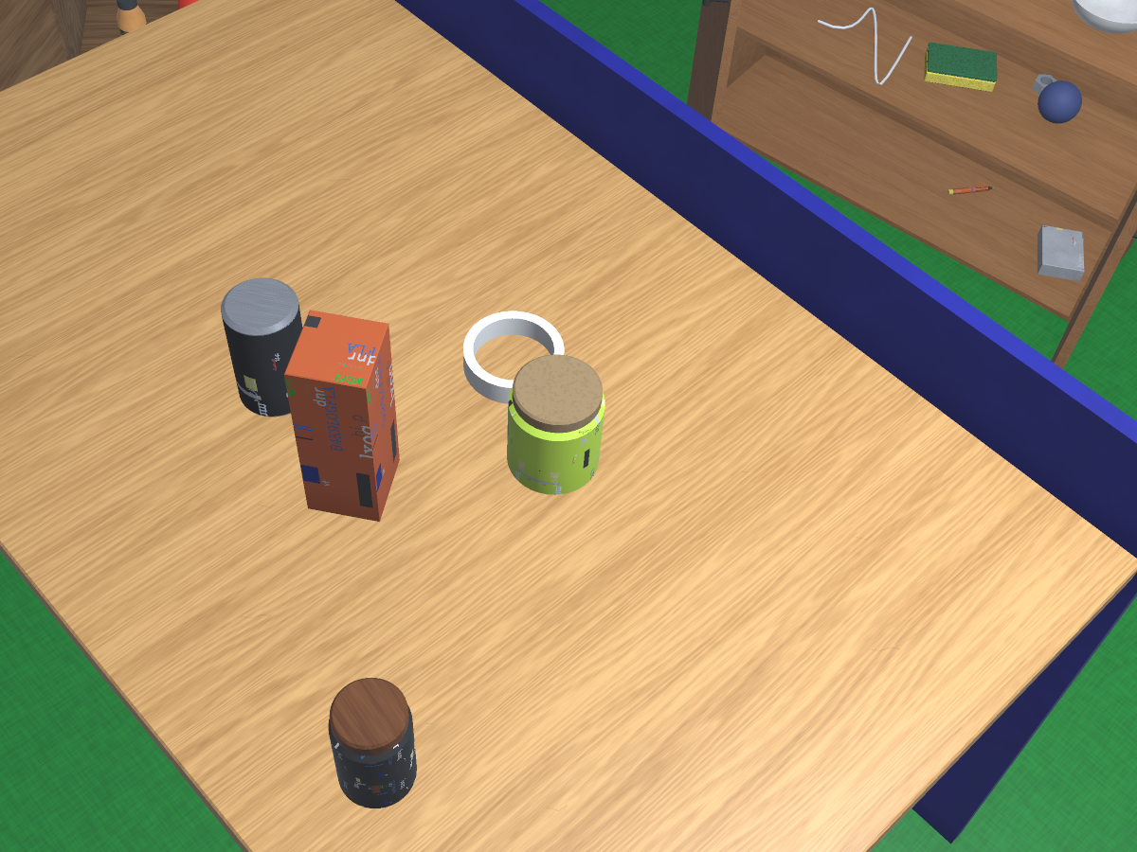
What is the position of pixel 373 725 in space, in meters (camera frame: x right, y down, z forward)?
(-0.137, 0.211, 0.980)

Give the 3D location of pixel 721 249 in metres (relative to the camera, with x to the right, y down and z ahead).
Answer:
(0.157, -0.181, 1.433)

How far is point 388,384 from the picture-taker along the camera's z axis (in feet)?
3.763

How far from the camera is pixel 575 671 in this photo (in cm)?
113.5

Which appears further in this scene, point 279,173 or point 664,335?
point 279,173

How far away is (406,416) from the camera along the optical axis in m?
1.283

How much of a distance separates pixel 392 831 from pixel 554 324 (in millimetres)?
525

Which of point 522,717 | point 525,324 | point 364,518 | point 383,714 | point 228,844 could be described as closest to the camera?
point 383,714

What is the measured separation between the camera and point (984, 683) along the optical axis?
1.147 m

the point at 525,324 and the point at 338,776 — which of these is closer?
the point at 338,776

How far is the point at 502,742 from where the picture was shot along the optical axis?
1094 millimetres

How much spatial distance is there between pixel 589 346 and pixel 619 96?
27.7cm

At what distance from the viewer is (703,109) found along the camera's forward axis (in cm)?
220.1

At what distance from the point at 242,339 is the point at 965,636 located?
26.01 inches

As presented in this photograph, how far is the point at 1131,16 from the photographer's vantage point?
2.042 metres

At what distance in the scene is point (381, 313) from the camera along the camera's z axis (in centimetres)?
135.7

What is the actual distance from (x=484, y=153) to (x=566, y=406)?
44.5 centimetres
